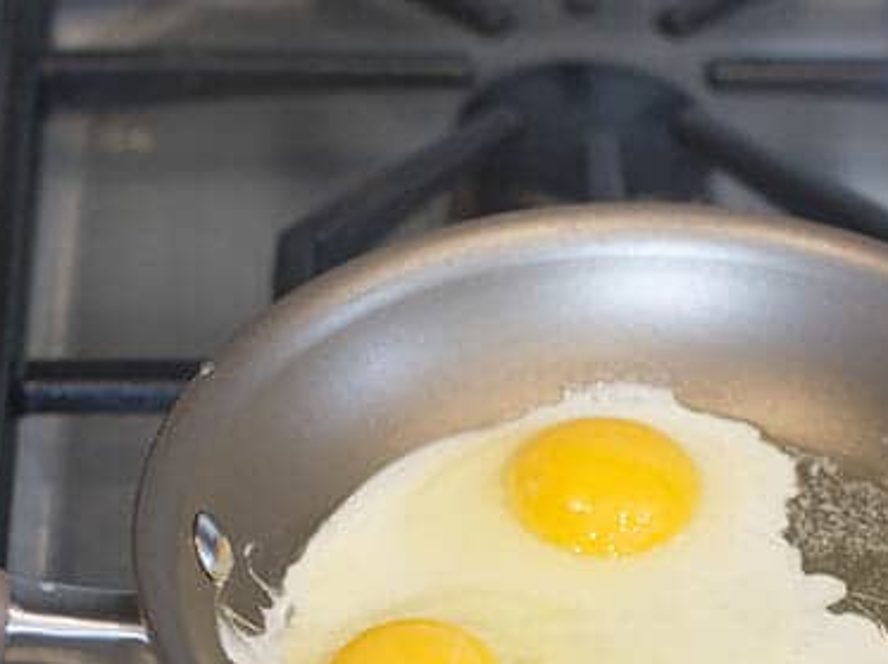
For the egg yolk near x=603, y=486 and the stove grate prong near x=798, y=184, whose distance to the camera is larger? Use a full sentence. Between the stove grate prong near x=798, y=184 and the egg yolk near x=603, y=486, the one that lies farther from the camera is the stove grate prong.
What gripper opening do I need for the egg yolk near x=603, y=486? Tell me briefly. The egg yolk near x=603, y=486 is approximately 1.5 in in width.
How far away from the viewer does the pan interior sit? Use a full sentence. The camera is separated from the pan interior by 24.1 in.
